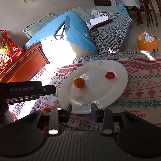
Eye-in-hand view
Q: What depth would a depth sensor at the camera report for the point at [151, 115]?
A: It's roughly 120 mm from the lens.
Q: How far off is the white plate @ [101, 90] from whoever took this picture?
A: It's 223 mm away.
Q: How far away does the point at [153, 111] sit from the point where this was shot?
A: It's 122 mm away.
Q: I want to know how far the small red tomato @ [109, 75] is from the camera.
A: About 232 mm.
Q: In this picture, how far from the camera is the loose orange @ [47, 109]?
A: Looks like 223 mm.
Q: Give me the depth of the point at [112, 30].
A: Somewhere near 639 mm.
